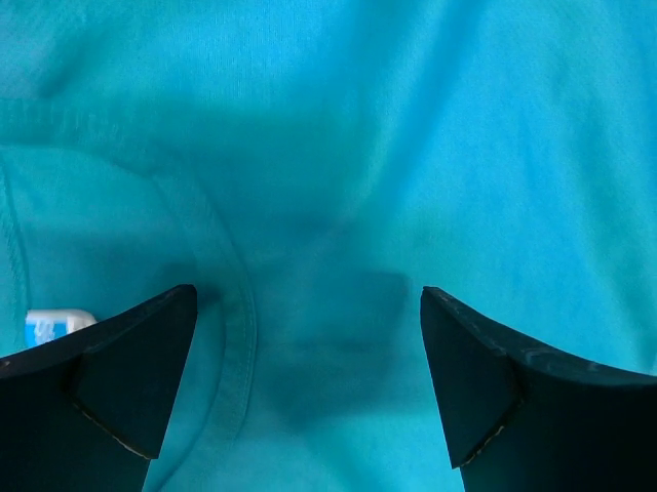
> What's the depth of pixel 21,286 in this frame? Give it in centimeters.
14.1 cm from the camera.
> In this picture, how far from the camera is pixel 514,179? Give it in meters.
I'd say 0.156 m.
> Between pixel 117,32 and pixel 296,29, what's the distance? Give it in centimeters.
5.9 cm
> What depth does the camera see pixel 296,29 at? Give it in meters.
About 0.134 m from the camera.
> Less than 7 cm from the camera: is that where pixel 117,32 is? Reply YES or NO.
NO.
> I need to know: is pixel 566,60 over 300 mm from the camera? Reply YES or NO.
NO.
